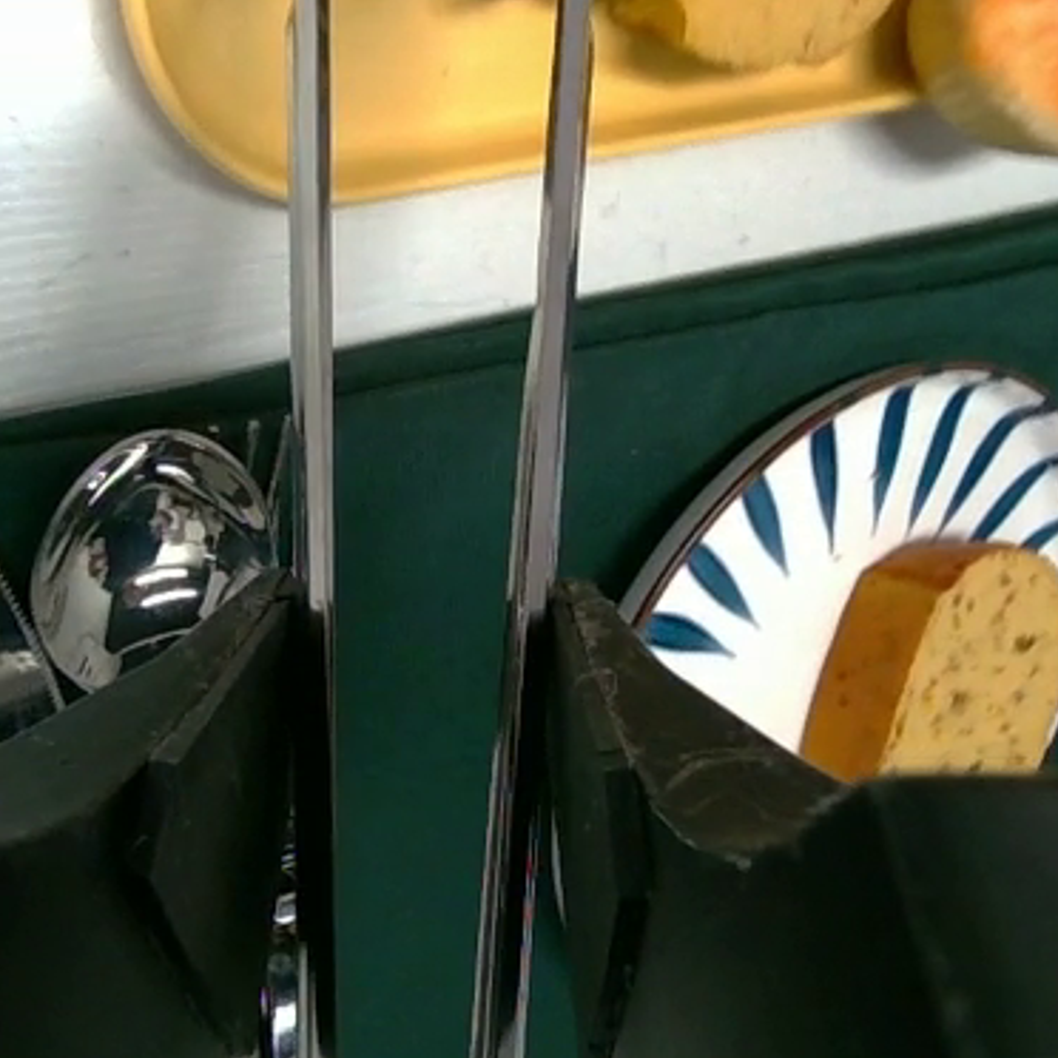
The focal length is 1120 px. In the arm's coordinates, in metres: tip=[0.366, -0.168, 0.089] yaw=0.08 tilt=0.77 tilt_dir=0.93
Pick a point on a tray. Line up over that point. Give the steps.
Tray: at (439, 52)
Where the gripper would land: (284, 497)
Error right in the image ~ 0.042 m
Error up in the image ~ 0.071 m
Image right, in the arm's axes = (cos(yaw), sin(yaw)) = (cos(0.08), sin(0.08)) = (0.997, 0.080)
Image up, in the arm's axes = (-sin(yaw), cos(yaw)) = (-0.080, 0.997)
Move = error right * image right + error up * image up = 0.042 * (0.997, 0.080) + 0.071 * (-0.080, 0.997) = (0.036, 0.074) m
New position = tip + move = (0.366, -0.168) + (0.036, 0.074) = (0.402, -0.094) m
Distance to move = sqrt(0.036**2 + 0.074**2) = 0.082 m
Already lined up (within 0.02 m)? 0.082 >= 0.02, so no
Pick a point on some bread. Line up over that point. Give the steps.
Bread: at (945, 675)
Where the gripper would land: (284, 497)
Error right in the image ~ 0.175 m
Error up in the image ~ -0.080 m
Image right, in the arm's axes = (cos(yaw), sin(yaw)) = (cos(0.08), sin(0.08)) = (0.997, 0.080)
Image up, in the arm's axes = (-sin(yaw), cos(yaw)) = (-0.080, 0.997)
Move = error right * image right + error up * image up = 0.175 * (0.997, 0.080) + (-0.080) * (-0.080, 0.997) = (0.181, -0.066) m
New position = tip + move = (0.366, -0.168) + (0.181, -0.066) = (0.547, -0.234) m
Distance to move = sqrt(0.181**2 + (-0.066)**2) = 0.193 m
Already lined up (within 0.02 m)? 0.193 >= 0.02, so no
